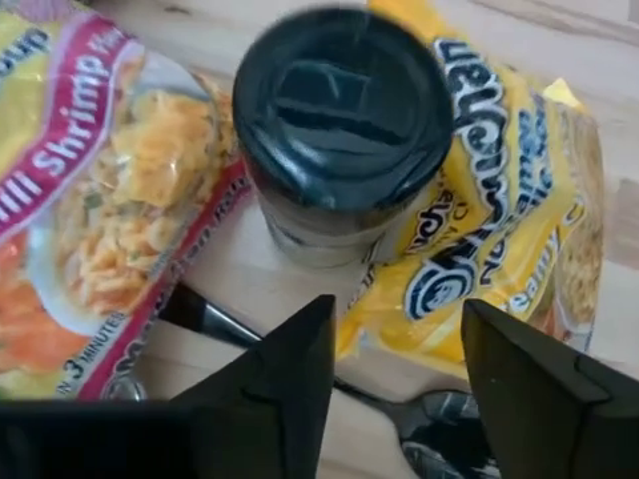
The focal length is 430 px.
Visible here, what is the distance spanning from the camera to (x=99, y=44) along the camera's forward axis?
5.84 inches

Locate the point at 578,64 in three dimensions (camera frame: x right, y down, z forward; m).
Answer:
(0.131, -0.089, 0.207)

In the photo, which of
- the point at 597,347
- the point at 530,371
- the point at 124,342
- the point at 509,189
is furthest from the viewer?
the point at 597,347

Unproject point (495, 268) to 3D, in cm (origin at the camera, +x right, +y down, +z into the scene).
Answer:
(5.2, 0.8, 12.2)

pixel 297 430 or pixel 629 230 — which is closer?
pixel 297 430

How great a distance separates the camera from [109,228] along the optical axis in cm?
13.7

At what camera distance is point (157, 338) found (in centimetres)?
17.5

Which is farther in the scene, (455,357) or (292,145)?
(455,357)

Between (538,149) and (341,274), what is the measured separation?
9.3 cm

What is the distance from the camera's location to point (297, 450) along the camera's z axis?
69mm

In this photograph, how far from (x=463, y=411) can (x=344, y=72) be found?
146mm

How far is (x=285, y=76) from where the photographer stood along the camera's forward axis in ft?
0.269

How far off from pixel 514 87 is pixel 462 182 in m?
0.032

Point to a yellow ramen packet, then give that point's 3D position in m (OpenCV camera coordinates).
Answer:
(501, 212), at (0.050, -0.007, 0.114)

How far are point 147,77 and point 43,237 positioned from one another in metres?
0.060

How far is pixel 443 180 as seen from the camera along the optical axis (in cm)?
12.9

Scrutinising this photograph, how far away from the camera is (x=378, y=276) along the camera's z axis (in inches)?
4.51

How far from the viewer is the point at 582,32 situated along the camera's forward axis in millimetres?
210

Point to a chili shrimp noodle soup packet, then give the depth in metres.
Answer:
[61, 200], 0.137 metres

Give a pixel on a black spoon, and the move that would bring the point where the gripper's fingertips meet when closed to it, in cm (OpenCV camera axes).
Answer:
(374,398), offset (0.2, 4.6, 6.6)
